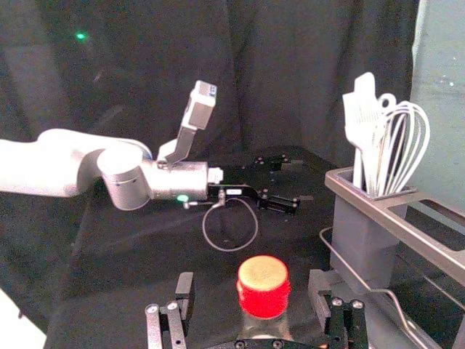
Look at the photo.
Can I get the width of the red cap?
3.0 cm.
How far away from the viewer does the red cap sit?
15.8 cm.
